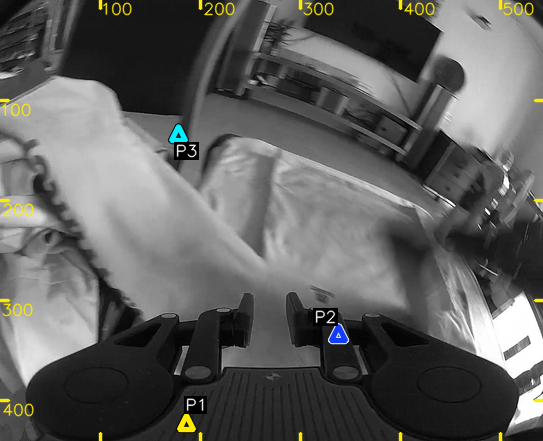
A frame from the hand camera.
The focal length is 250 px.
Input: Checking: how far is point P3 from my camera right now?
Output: Around 37.4 cm.
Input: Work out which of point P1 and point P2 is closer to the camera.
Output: point P1
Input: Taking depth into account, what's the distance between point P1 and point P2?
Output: approx 5.8 cm
